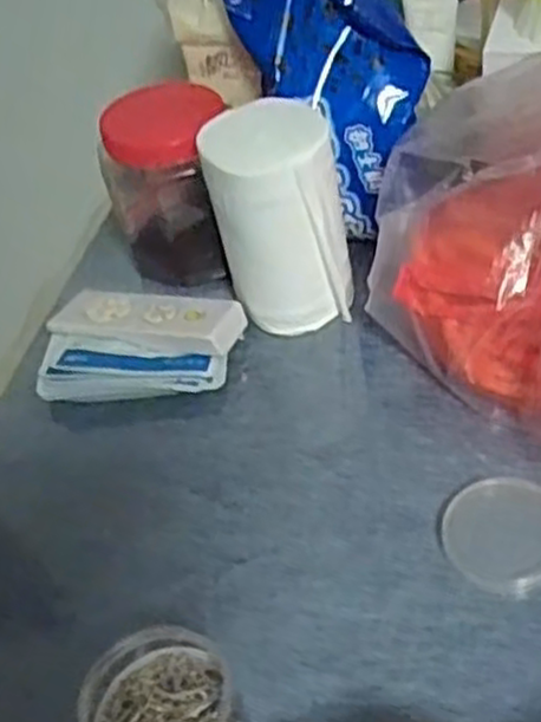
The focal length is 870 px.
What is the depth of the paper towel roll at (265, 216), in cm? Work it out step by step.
Edges: (253, 100), (311, 332)
Physical span ≈ 16.0 cm
Apparent span = √((311 - 253)² + (332 - 100)²) = 239 px
Distance = focal length · physical span / apparent span = 870 · 16.0 / 239 = 58.2 cm
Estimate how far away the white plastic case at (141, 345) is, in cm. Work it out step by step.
Edges: (46, 326), (247, 326)
Physical span ≈ 13.7 cm
Apparent span = 247 - 46 = 201 px
Distance = focal length · physical span / apparent span = 870 · 13.7 / 201 = 59.3 cm
